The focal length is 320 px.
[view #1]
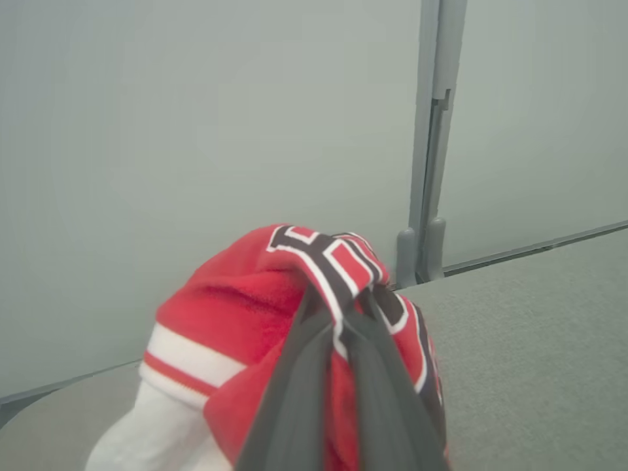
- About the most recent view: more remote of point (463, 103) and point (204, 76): point (463, 103)
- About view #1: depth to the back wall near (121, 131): 433 mm
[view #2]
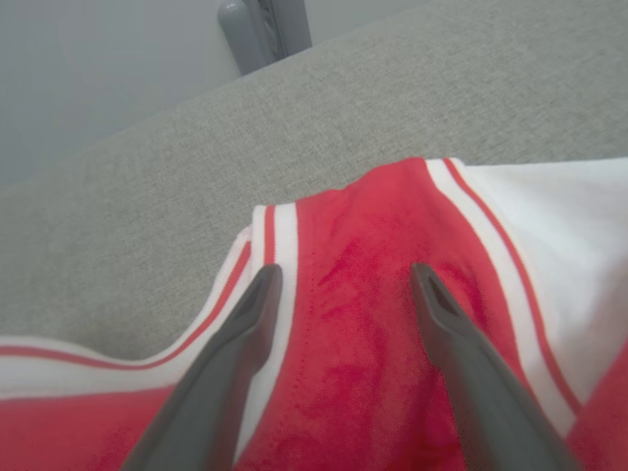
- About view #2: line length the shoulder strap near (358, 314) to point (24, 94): 466 mm
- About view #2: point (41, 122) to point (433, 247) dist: 494 mm
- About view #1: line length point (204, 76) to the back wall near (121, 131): 129 mm
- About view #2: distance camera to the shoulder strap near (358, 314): 99 mm
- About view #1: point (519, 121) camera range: 576 mm
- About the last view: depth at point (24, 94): 373 mm
